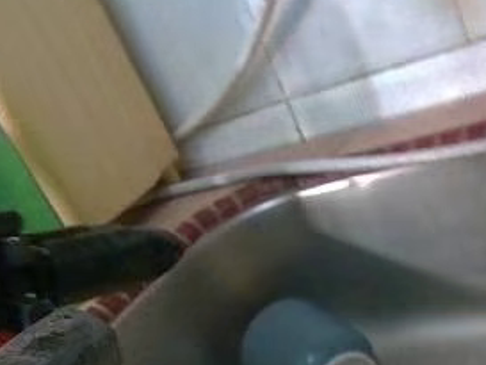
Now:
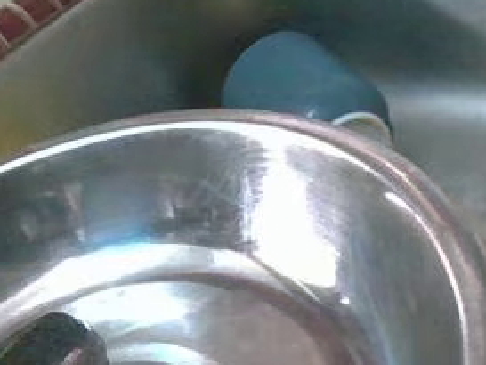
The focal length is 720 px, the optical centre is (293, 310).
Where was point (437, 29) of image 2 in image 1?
[401, 277]
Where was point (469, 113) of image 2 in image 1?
[441, 336]
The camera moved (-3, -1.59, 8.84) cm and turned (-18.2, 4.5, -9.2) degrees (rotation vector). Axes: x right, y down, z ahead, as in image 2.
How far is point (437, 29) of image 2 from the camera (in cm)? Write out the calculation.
In image 1: (401, 277)
Lens distortion: small
Without the rotation = (401, 277) rotated by (18.2, -4.5, 9.2) degrees = (372, 53)
Disparity in x = 372 − 437 = -65 px
Pixels from centre = 372 − 293 = 79 px
Depth = (focal length × move right − pixels from centre × move ahead) ÷ disparity = (720 × (-3) − 79 × 8.84) ÷ (-65) = (-2160 − 698.36) ÷ (-65) = -2858.36 ÷ (-65) = 44.0 cm
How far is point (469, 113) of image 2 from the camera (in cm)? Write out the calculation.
In image 1: (441, 336)
Lens distortion: small
Without the rotation = (441, 336) rotated by (18.2, -4.5, 9.2) degrees = (399, 124)
Disparity in x = 399 − 469 = -70 px
Pixels from centre = 399 − 293 = 106 px
Depth = (focal length × move right − pixels from centre × move ahead) ÷ disparity = (720 × (-3) − 106 × 8.84) ÷ (-70) = (-2160 − 937.04) ÷ (-70) = -3097.04 ÷ (-70) = 44.2 cm
